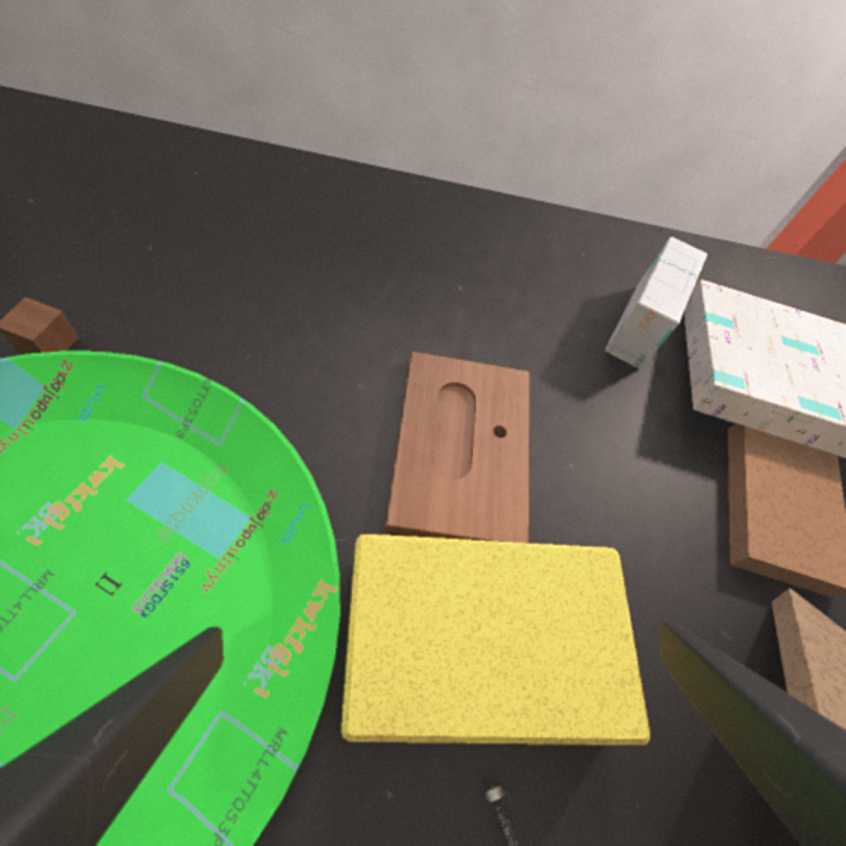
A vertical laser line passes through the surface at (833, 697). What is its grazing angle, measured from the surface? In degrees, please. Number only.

55

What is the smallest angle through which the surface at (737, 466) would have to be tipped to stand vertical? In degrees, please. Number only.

1

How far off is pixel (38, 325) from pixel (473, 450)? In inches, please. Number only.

8.9

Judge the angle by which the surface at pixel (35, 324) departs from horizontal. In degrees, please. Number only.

1

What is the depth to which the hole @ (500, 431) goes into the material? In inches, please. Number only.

0.3

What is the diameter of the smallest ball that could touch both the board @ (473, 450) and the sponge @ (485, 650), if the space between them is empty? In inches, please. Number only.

0.3

